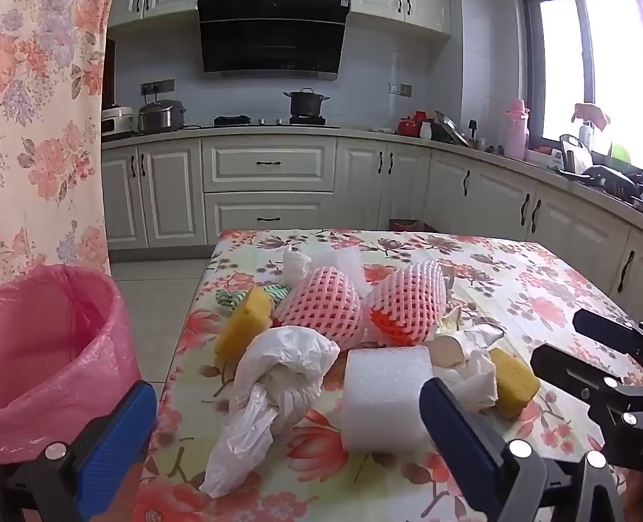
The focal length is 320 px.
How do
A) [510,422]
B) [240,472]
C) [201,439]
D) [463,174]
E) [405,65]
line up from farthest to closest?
[405,65]
[463,174]
[510,422]
[201,439]
[240,472]

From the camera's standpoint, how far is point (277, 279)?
436mm

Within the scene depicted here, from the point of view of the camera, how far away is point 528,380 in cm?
23.8

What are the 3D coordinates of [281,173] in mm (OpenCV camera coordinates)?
(-213, -484, 1711)

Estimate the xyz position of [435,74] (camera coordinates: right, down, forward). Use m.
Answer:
(0.869, -1.387, 1.957)

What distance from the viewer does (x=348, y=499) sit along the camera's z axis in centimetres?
17.1

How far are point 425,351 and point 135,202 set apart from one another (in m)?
1.870

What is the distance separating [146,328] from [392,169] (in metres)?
1.551

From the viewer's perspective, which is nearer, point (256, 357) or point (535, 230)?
point (256, 357)

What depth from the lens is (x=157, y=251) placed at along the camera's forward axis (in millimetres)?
1772

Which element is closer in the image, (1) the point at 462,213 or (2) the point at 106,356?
(2) the point at 106,356

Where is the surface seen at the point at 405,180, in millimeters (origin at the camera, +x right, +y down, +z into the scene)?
(506, -484, 1828)

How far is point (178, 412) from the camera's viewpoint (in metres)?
0.221

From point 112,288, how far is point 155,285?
1485 millimetres

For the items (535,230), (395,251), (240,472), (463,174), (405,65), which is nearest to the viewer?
(240,472)

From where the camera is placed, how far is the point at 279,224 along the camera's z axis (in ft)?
5.997

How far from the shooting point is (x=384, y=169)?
5.856 feet

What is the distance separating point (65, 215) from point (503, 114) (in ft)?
7.523

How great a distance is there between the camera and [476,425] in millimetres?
75

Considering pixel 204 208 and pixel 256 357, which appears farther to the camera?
pixel 204 208

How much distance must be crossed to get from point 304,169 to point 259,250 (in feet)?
4.253

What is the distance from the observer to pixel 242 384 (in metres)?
0.206

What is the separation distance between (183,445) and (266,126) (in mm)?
1638
